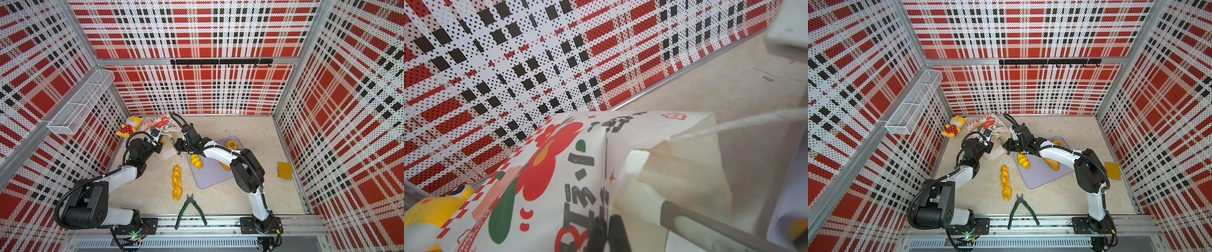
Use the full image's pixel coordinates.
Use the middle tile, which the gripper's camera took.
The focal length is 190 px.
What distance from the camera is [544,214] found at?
127 millimetres

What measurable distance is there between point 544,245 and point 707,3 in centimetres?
61.5

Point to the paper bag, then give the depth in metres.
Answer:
(538, 186), 0.142 metres

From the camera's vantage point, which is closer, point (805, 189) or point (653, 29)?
point (805, 189)

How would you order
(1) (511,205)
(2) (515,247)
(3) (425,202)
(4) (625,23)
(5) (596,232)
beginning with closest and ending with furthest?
(5) (596,232), (2) (515,247), (1) (511,205), (3) (425,202), (4) (625,23)

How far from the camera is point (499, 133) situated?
0.45 m

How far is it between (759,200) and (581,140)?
245 millimetres

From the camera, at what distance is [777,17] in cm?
9.0

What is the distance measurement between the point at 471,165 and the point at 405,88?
196 millimetres

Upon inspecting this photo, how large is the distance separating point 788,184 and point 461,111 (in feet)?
1.84

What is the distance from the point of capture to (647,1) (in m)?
0.43

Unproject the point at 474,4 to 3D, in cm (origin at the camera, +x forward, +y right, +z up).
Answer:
(31.7, -22.4, 19.3)

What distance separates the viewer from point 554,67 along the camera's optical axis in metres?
0.42

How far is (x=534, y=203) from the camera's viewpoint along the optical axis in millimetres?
135

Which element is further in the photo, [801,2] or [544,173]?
[544,173]

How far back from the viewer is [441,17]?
308mm

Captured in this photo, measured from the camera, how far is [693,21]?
50.7 cm

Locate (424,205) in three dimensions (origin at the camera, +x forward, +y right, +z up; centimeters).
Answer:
(31.5, -29.8, -12.1)
